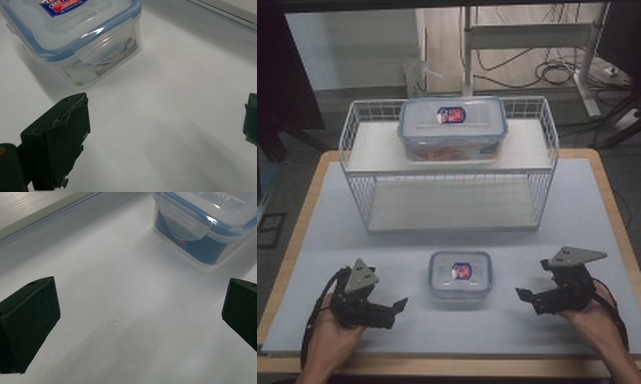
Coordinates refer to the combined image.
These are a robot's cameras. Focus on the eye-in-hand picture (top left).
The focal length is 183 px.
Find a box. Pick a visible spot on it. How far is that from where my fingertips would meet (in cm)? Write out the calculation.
Where the fingertips would meet: pixel (165, 101), depth: about 11.2 cm
Box: pixel (74, 28), depth: about 13.9 cm
Forward = object depth - fingertip depth = 13.9 - 11.2 = 2.7 cm
Right of the fingertips: about -6.7 cm
Down from the fingertips: about -5.4 cm
Distance = sqrt(forward^2 + right^2 + down^2) = sqrt(2.7^2 + (-6.7)^2 + (-5.4)^2) = 9.0 cm
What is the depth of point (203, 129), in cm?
13.8
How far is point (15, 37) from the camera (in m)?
0.220
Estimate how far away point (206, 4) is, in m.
0.211
